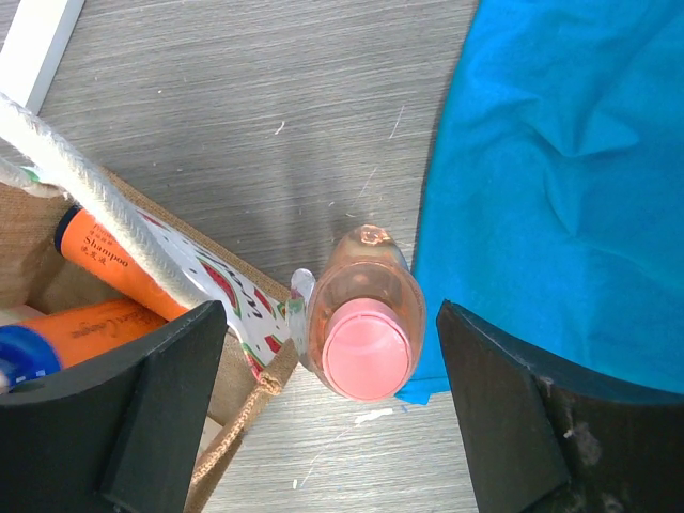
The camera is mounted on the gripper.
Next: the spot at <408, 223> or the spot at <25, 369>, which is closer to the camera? the spot at <25, 369>
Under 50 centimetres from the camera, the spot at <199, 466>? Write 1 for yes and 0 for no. 1
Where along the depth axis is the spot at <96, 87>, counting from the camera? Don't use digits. thirty-four centimetres
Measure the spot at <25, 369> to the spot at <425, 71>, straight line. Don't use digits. thirty-two centimetres
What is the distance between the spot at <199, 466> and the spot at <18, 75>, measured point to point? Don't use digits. thirty-two centimetres
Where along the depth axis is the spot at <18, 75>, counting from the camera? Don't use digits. thirty-two centimetres
